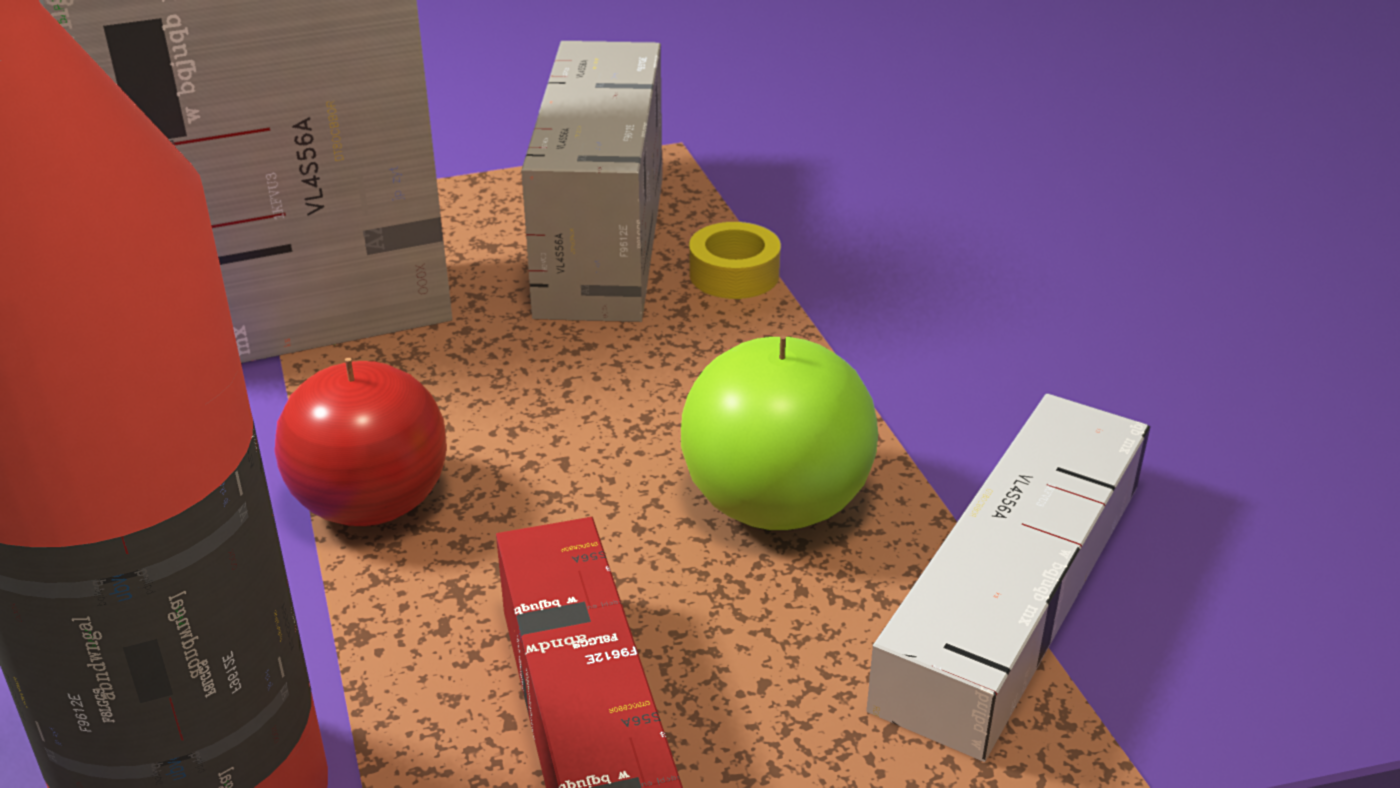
Query: Please verify whether the lens is less than 1000 mm from the box @ column 1006, row 577.
Result: Yes.
Query: What's nearer the camera in this picture, pixel column 244, row 521 or pixel column 466, row 106?
Result: Pixel column 244, row 521.
Query: Is the separation between pixel column 1050, row 71 and the camera under 2000 mm?
Result: Yes.
Query: From this vantage point, how far off is pixel column 10, row 79? No need to be exact.
Result: 350 mm.
Query: How far would I have to move to get from pixel column 1308, row 497 to the box @ column 1006, row 577 in a straight line? No need to be exact.
Result: 183 mm.
Query: distance from camera to pixel column 1308, row 497? No need to be exact.
Result: 659 mm.
Query: I need to know if pixel column 418, row 89 is closer than 1400 mm to the camera.
Result: Yes.
